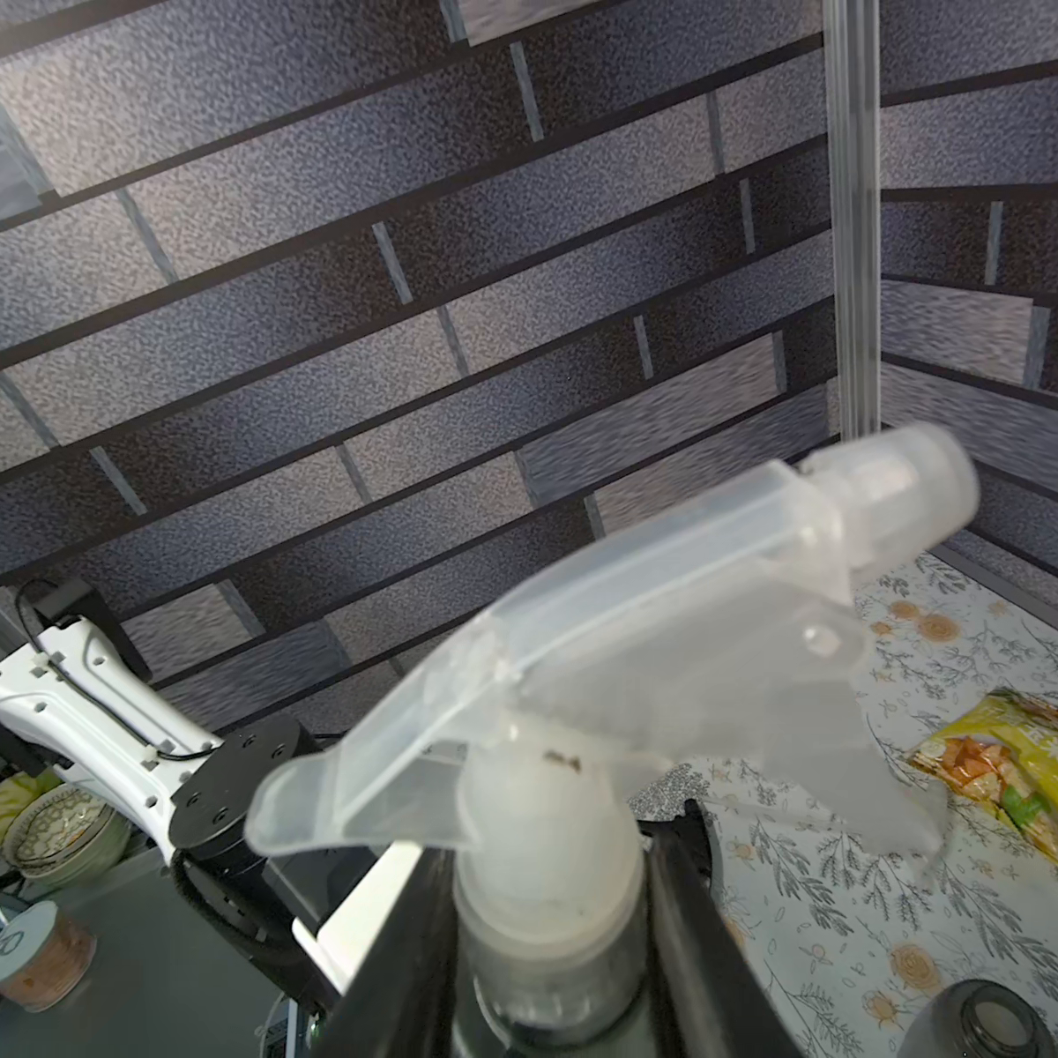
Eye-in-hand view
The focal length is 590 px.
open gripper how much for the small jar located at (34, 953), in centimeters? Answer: Around 9.3 centimeters, I'd say.
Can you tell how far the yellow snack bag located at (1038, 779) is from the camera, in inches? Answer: Depth: 18.7 inches.
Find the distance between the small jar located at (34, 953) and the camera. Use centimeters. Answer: 59.7 centimeters from the camera.
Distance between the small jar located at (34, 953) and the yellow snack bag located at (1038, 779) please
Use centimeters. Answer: 94.3 centimeters or so.
